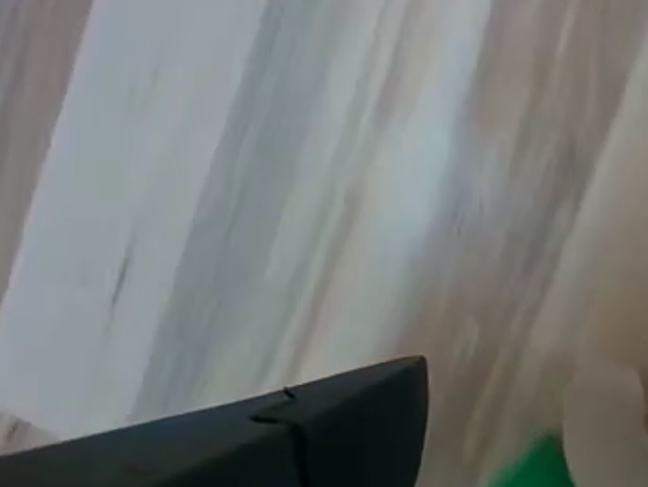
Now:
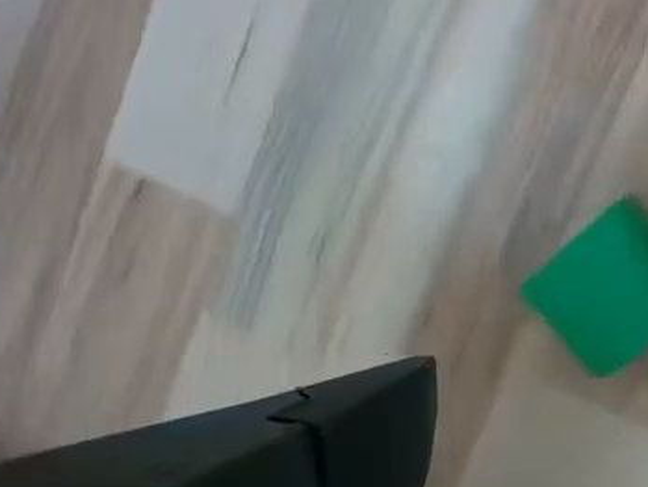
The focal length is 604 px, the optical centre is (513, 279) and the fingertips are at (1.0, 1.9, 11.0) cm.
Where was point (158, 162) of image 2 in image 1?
[32, 403]
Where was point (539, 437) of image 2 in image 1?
out of view
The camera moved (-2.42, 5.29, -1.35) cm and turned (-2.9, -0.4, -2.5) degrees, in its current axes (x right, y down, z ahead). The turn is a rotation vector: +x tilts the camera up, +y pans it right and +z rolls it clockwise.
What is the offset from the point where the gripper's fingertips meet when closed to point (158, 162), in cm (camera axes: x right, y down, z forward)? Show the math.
In image 1: (32, 403)
Lens distortion: small
With the camera's turn undone = (32, 403) rotated by (2.9, 0.4, 2.5) degrees = (39, 350)
Shift in y = 350 - 162 = 188 px
Pixels from centre = 350 - 279 = 71 px
Depth = (focal length * move down - pixels from centre * move ahead) / shift = (604 * 5.29 - 71 * (-1.35)) / 188 = (3195.16 - (-95.85)) / 188 = 3291.01 / 188 = 17.5 cm
Right of the camera = (x - centre x) * depth / focal length = (158 - 513) * 17.5 / 604 = -10.3 cm
Down from the camera = (y - centre y) * depth / focal length = (162 - 279) * 17.5 / 604 = -3.4 cm
Offset = (right, down, depth) - fingertips = (-10.3, -3.4, 17.5) - (1.0, 1.9, 11.0) = (-11.3, -5.3, 6.5) cm
Would the fingertips close on that exact spot? no
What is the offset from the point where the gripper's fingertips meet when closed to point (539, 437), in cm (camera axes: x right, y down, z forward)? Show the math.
In image 1: out of view, so can't triangulate
Depth: about 16.5 cm
Right of the camera = (x - centre x) * depth / focal length = (539 - 513) * 16.5 / 604 = 0.7 cm
Down from the camera = (y - centre y) * depth / focal length = (437 - 279) * 16.5 / 604 = 4.3 cm
Offset = (right, down, depth) - fingertips = (0.7, 4.3, 16.5) - (1.0, 1.9, 11.0) = (-0.3, 2.4, 5.5) cm
Would the fingertips close on that exact spot? no
